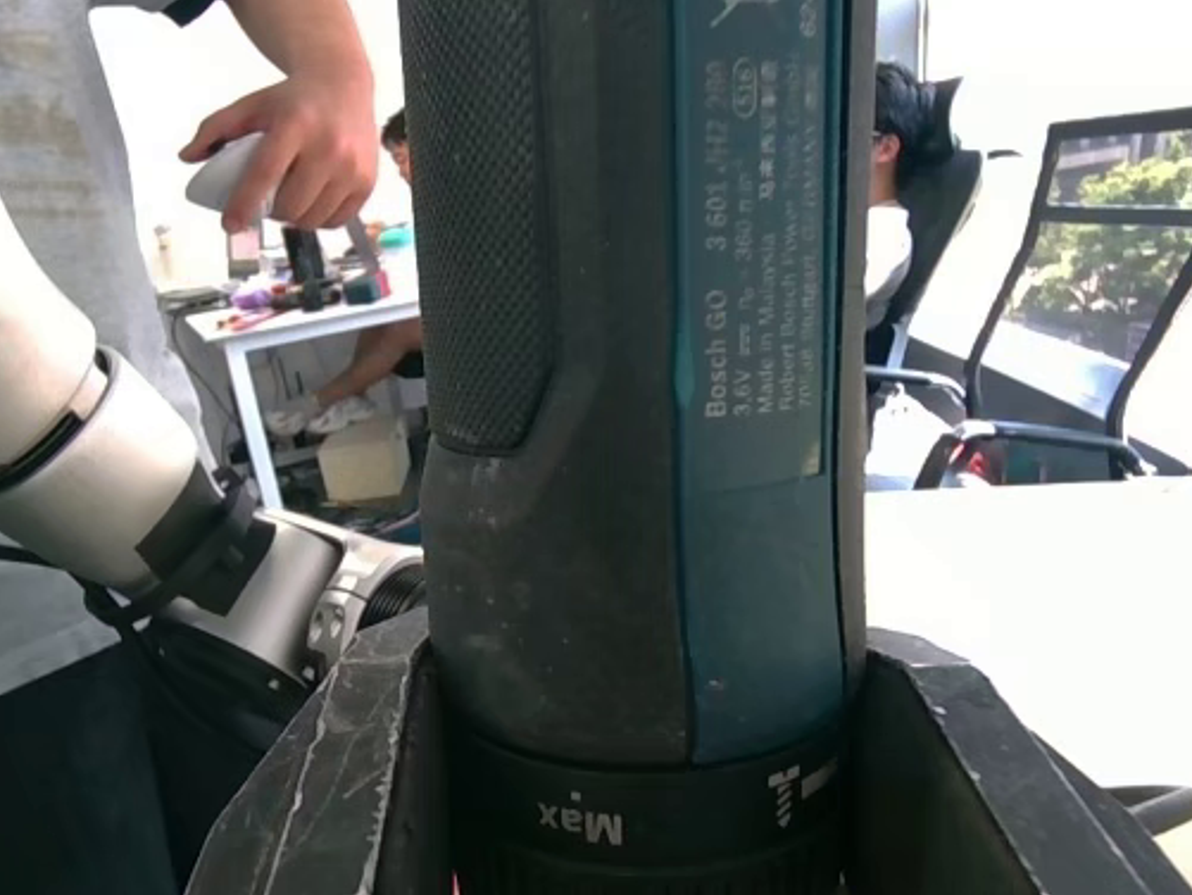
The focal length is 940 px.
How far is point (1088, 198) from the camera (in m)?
1.326
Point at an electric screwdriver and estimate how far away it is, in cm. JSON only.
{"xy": [636, 144], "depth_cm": 6.1}
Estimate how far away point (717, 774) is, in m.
0.074
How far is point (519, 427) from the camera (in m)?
0.068
